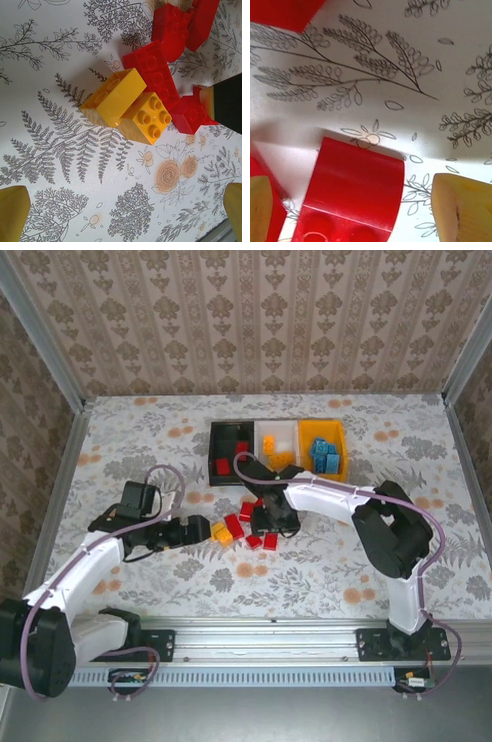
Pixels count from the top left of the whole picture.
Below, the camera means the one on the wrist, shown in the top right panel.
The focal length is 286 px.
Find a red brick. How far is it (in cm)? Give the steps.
Location: (356, 192)
Edges: (305, 194), (394, 222)
Apparent span = √((394 − 305)² + (222 − 194)²) = 93 px
Real span ≈ 3.1 cm
Distance = focal length × real span ÷ apparent span = 286 × 3.1 ÷ 93 = 9.5 cm
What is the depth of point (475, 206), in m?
0.068
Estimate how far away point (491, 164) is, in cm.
10.3
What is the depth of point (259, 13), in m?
0.068
